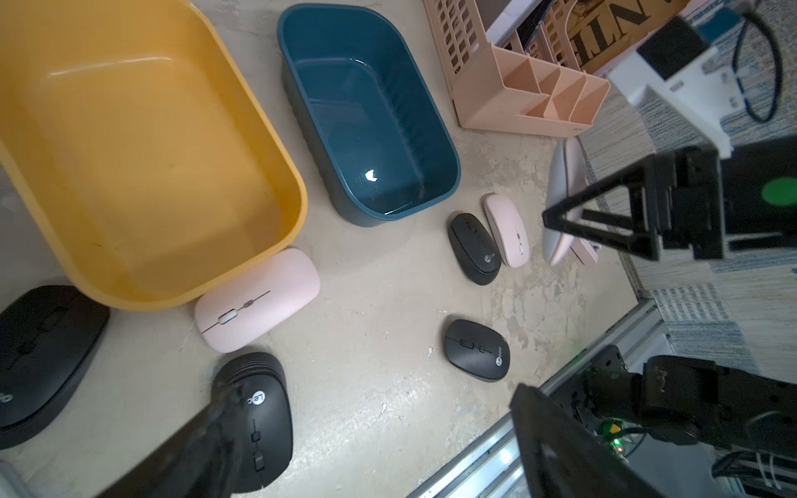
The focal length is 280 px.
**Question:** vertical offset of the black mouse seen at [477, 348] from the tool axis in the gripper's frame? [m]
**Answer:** It's 0.171 meters down.

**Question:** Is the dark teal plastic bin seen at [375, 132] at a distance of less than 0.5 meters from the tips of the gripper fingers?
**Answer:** yes

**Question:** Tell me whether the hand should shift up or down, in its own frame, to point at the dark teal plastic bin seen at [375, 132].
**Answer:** It's up in the gripper's frame.

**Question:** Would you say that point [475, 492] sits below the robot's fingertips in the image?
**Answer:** Yes.

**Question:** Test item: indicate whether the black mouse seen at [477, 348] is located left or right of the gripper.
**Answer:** I'm going with right.

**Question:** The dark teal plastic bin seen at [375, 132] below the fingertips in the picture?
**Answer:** No.

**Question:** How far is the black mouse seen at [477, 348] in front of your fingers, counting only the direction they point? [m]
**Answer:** It's 0.184 meters.

